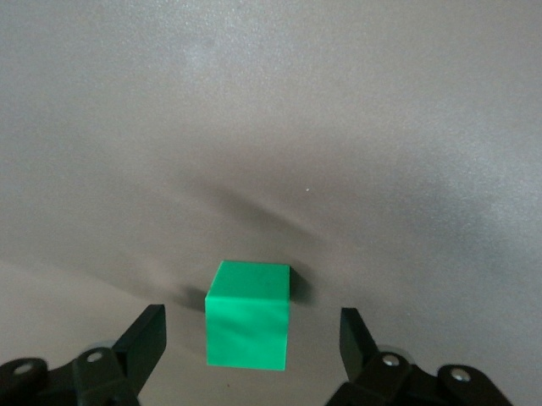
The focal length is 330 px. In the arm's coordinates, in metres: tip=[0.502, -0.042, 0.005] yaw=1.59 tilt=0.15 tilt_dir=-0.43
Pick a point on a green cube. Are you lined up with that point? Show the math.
Green cube: at (248, 325)
Where the gripper would land: (253, 330)
Gap right in the picture ≈ 0.003 m
Gap up in the picture ≈ 0.022 m
Picture right, in the arm's axes = (cos(yaw), sin(yaw)) = (cos(1.59), sin(1.59)) = (-0.019, 1.000)
Picture up, in the arm's axes = (-sin(yaw), cos(yaw)) = (-1.000, -0.019)
Move = gap right · picture right + gap up · picture up = 0.003 · (-0.019, 1.000) + 0.022 · (-1.000, -0.019) = (-0.022, 0.003) m
Target = tip + move = (0.502, -0.042) + (-0.022, 0.003) = (0.480, -0.039) m
Length of the move = √((-0.022)² + 0.003²) = 0.022 m
Lined up (within 0.02 m)? 0.022 ≥ 0.02, so no
